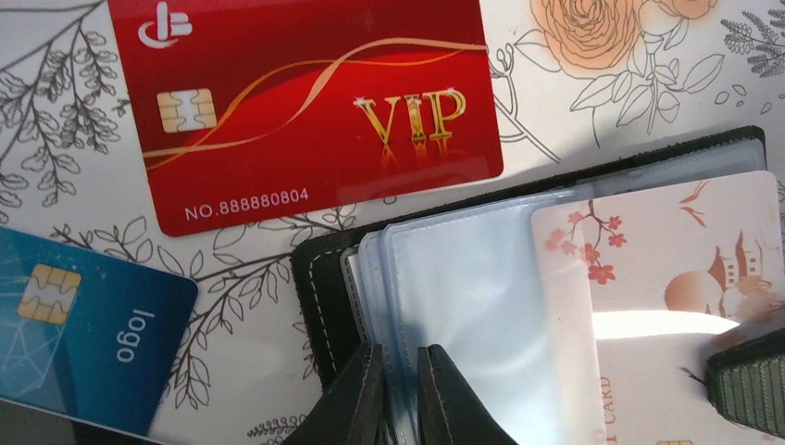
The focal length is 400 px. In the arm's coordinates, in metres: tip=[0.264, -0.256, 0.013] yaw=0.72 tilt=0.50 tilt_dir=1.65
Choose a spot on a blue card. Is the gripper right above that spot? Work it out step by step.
Blue card: pixel (96, 310)
Spot straight below the gripper: (400, 365)
Offset right in the picture ≈ -0.065 m
Offset up in the picture ≈ 0.017 m
Picture right, in the arm's axes = (cos(yaw), sin(yaw)) = (cos(0.72), sin(0.72)) = (0.752, 0.659)
Picture up, in the arm's axes = (-sin(yaw), cos(yaw)) = (-0.659, 0.752)
Move = offset right × picture right + offset up × picture up = -0.065 × (0.752, 0.659) + 0.017 × (-0.659, 0.752) = (-0.060, -0.030) m
New position = tip + move = (0.264, -0.256) + (-0.060, -0.030) = (0.204, -0.286) m
Distance to move = √((-0.060)² + (-0.030)²) = 0.067 m
Lined up (within 0.02 m)? 0.067 ≥ 0.02, so no
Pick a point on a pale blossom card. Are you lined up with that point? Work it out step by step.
Pale blossom card: pixel (668, 250)
Spot straight below the gripper: (400, 365)
Offset right in the picture ≈ 0.063 m
Offset up in the picture ≈ 0.026 m
Picture right, in the arm's axes = (cos(yaw), sin(yaw)) = (cos(0.72), sin(0.72)) = (0.752, 0.659)
Picture up, in the arm's axes = (-sin(yaw), cos(yaw)) = (-0.659, 0.752)
Move = offset right × picture right + offset up × picture up = 0.063 × (0.752, 0.659) + 0.026 × (-0.659, 0.752) = (0.030, 0.061) m
New position = tip + move = (0.264, -0.256) + (0.030, 0.061) = (0.294, -0.195) m
Distance to move = √(0.030² + 0.061²) = 0.068 m
Lined up (within 0.02 m)? 0.068 ≥ 0.02, so no
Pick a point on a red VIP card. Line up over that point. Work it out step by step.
Red VIP card: pixel (312, 102)
Spot straight below the gripper: (400, 365)
Offset right in the picture ≈ -0.018 m
Offset up in the picture ≈ 0.063 m
Picture right, in the arm's axes = (cos(yaw), sin(yaw)) = (cos(0.72), sin(0.72)) = (0.752, 0.659)
Picture up, in the arm's axes = (-sin(yaw), cos(yaw)) = (-0.659, 0.752)
Move = offset right × picture right + offset up × picture up = -0.018 × (0.752, 0.659) + 0.063 × (-0.659, 0.752) = (-0.055, 0.036) m
New position = tip + move = (0.264, -0.256) + (-0.055, 0.036) = (0.209, -0.220) m
Distance to move = √((-0.055)² + 0.036²) = 0.066 m
Lined up before moving (within 0.02 m)? 0.066 ≥ 0.02, so no
